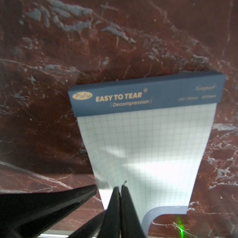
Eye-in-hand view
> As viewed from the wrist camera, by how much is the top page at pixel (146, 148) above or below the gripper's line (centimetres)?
The top page at pixel (146, 148) is 1.3 cm up.
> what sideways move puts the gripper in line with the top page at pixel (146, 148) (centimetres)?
About 2.3 cm right.
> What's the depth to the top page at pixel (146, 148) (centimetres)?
11.7 cm from the camera.
